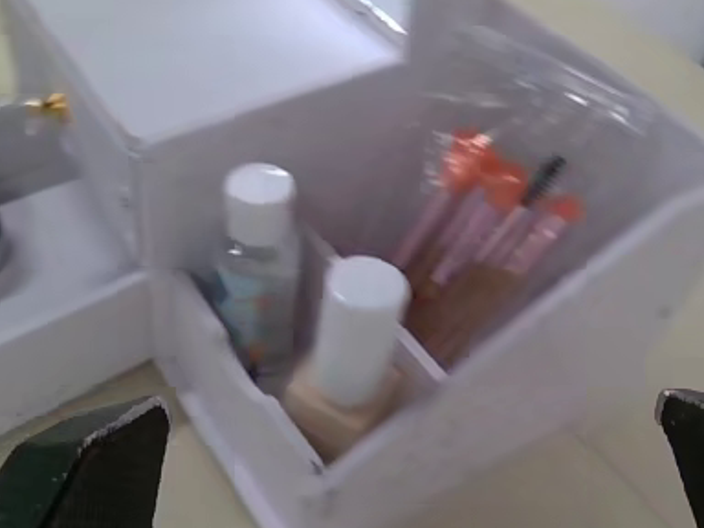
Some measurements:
If pixel rows were numbered from the bottom of the photo upward, which of the gold knob or the beige bottle at pixel (341, 393) would sit on a lower-numbered row? -> the beige bottle
Which side of the beige bottle at pixel (341, 393), left or right as the camera sees it, would you poke so that it slides closer to the gold knob? -> right
If this photo were flipped top to bottom, which half would the gold knob appear in, right or left? -> left
Placing a thin print of this photo face down on a lightbox and looking down through the paper, which side would the organizer at pixel (198, 50) appear on: right or left? -> right
